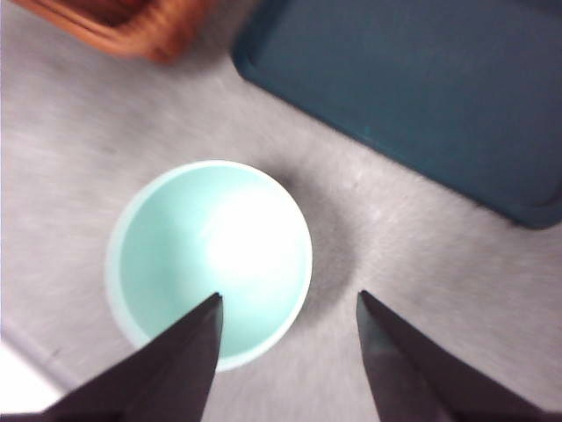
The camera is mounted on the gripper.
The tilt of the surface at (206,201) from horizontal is 74 degrees.
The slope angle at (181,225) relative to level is 67 degrees.
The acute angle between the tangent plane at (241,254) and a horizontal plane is 1 degree.
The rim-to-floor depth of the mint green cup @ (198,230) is 59 mm.
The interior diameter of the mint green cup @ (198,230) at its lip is 110 mm.
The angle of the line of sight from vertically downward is 17 degrees.
